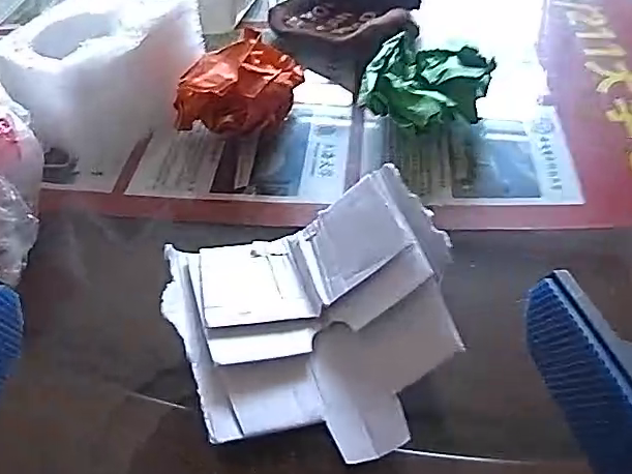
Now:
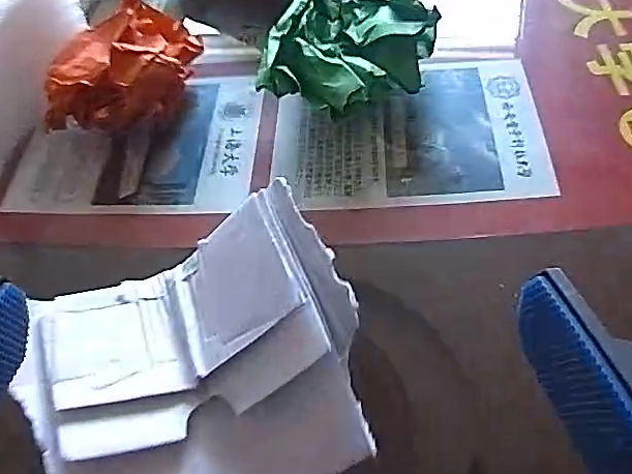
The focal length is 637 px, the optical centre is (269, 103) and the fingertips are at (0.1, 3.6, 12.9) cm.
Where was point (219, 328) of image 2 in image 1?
[340, 269]
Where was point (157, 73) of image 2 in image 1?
[275, 91]
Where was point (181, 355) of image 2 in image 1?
[306, 293]
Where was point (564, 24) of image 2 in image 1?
[589, 82]
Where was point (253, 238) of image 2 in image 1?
[369, 204]
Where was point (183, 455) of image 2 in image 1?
[308, 365]
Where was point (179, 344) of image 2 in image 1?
[304, 285]
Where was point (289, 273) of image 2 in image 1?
[399, 225]
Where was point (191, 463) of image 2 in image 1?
[314, 371]
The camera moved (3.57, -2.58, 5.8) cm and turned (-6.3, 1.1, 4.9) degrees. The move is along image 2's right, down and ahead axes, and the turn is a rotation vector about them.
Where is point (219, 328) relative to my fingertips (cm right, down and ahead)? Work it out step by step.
In image 1: (340, 269)
Lens distortion: small
With the camera's turn undone = (340, 269) rotated by (6.3, -1.1, -4.9) degrees = (337, 190)
Shift in y = 190 - 328 = -138 px
Pixels from centre = 190 - 103 = 87 px
Depth = (focal length * move down - pixels from centre * move ahead) / shift = (637 * (-2.58) - 87 * 5.8) / (-138) = (-1643.46 - 504.6) / (-138) = -2148.06 / (-138) = 15.6 cm
Right of the camera: about -1.3 cm
Down from the camera: about 5.7 cm
Offset = (right, down, depth) - fingertips = (-1.3, 5.7, 15.6) - (0.1, 3.6, 12.9) = (-1.4, 2.1, 2.7) cm
Is that point where the fingertips would close? no
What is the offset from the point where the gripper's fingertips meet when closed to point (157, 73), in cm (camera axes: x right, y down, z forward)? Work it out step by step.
In image 1: (275, 91)
Lens distortion: small
With the camera's turn undone = (275, 91) rotated by (6.3, -1.1, -4.9) degrees = (259, 21)
Shift in x = 259 - 157 = 102 px
Pixels from centre = 259 - 269 = -10 px
Depth = (focal length * move right - pixels from centre * move ahead) / shift = (637 * 3.57 - (-10) * 5.8) / 102 = (2274.09 - (-58)) / 102 = 2332.09 / 102 = 22.9 cm
Right of the camera = (x - centre x) * depth / focal length = (157 - 269) * 22.9 / 637 = -4.0 cm
Down from the camera = (y - centre y) * depth / focal length = (73 - 103) * 22.9 / 637 = -1.1 cm
Offset = (right, down, depth) - fingertips = (-4.0, -1.1, 22.9) - (0.1, 3.6, 12.9) = (-4.1, -4.7, 10.0) cm
Is that point where the fingertips would close? no
